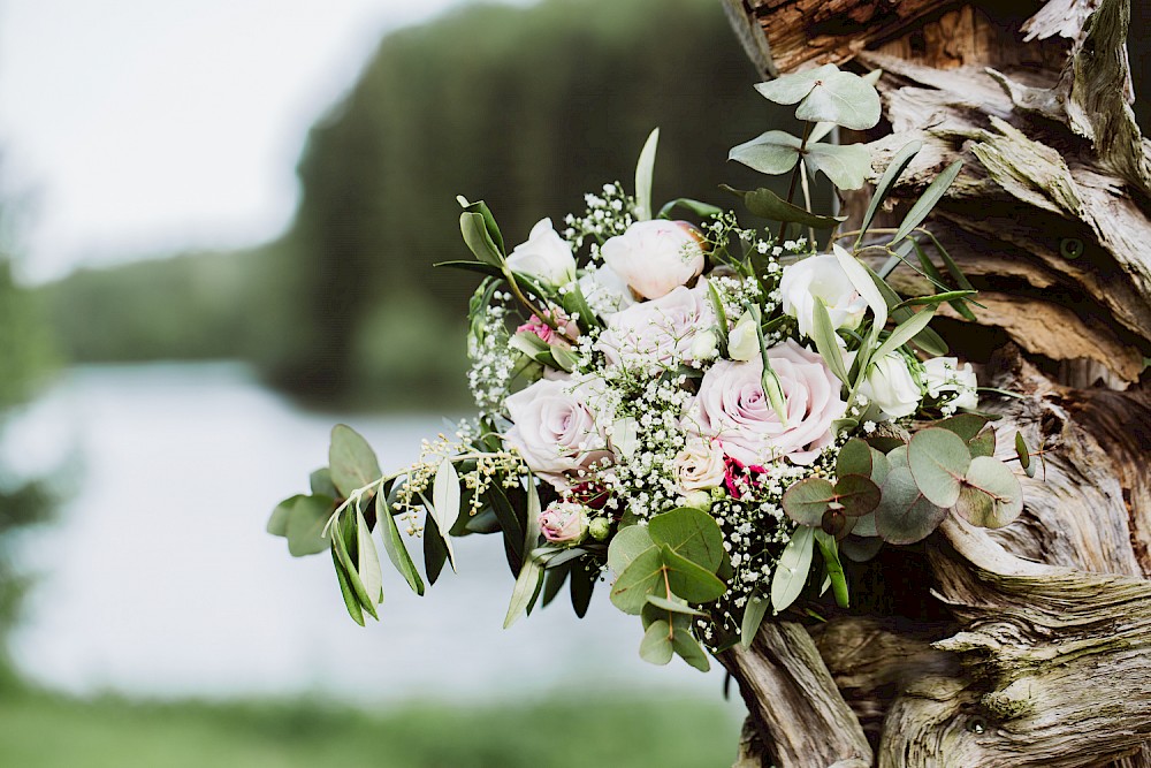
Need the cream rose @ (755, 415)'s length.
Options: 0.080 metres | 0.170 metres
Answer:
0.080 metres
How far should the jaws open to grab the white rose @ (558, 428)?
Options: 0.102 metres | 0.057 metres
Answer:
0.057 metres
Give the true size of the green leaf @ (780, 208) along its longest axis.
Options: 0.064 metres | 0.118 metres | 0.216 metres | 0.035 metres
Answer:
0.064 metres
